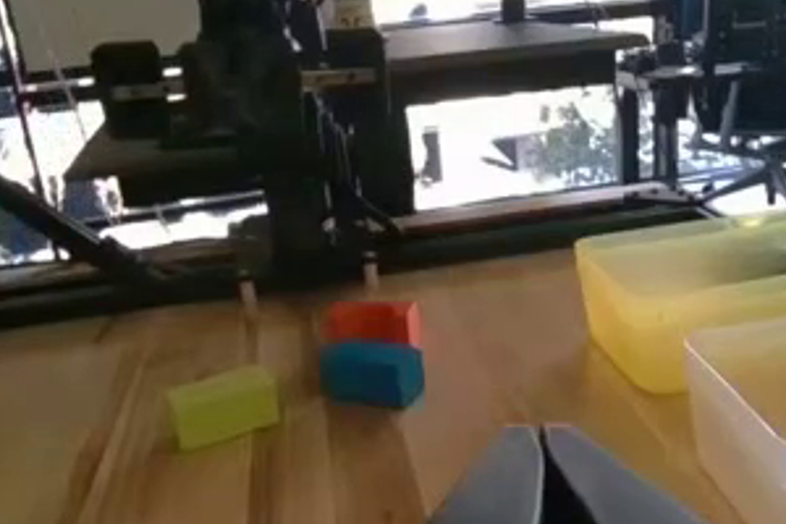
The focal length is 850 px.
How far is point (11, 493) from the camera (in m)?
0.470
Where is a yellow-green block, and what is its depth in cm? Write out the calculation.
Location: (221, 407)
Opposite edges: (171, 422), (276, 390)
Apparent size = √((276 - 171)² + (422 - 390)²) = 110 px
Real size ≈ 6.3 cm
Depth = focal length × real size / apparent size = 850 × 6.3 / 110 = 48.7 cm
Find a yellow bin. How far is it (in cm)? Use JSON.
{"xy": [727, 255], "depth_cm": 60.6}
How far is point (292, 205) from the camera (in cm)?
73.2
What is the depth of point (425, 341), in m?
0.620
